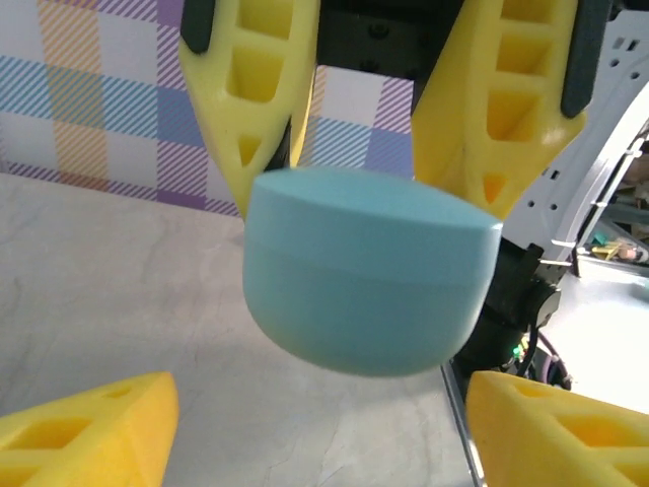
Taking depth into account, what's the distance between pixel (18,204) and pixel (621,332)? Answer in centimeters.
86.0 cm
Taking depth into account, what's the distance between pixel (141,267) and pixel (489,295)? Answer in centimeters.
38.8 cm
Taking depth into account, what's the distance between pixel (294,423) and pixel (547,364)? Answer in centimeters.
30.7 cm
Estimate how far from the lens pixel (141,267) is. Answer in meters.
0.477 m
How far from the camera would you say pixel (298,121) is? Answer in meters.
0.085 m
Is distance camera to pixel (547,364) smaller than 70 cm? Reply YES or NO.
YES
